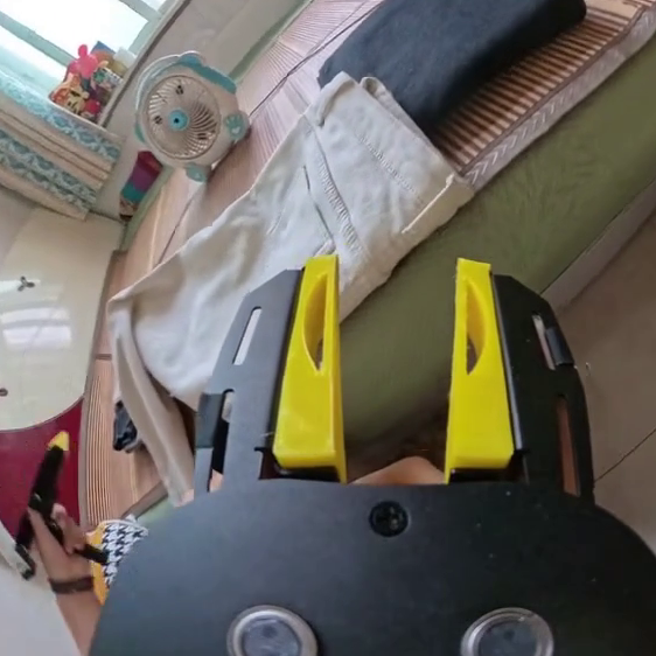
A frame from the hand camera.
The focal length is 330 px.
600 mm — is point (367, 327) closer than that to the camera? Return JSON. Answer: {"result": true}
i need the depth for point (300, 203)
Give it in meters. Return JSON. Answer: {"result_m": 0.442}
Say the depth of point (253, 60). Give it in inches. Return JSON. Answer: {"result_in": 52.1}
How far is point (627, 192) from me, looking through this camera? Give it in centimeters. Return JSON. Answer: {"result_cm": 23.1}
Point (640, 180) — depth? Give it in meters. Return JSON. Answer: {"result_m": 0.219}
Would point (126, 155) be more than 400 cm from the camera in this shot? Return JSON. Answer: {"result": false}
